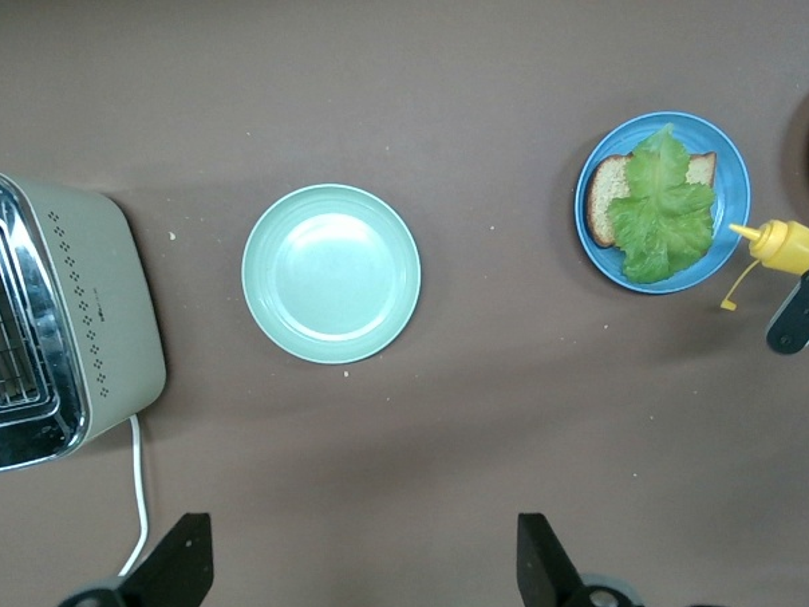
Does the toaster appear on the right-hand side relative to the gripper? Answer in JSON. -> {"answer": false}
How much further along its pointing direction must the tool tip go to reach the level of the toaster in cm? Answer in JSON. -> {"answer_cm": 26.5}
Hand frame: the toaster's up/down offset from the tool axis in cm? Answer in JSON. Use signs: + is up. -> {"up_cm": 2.7}
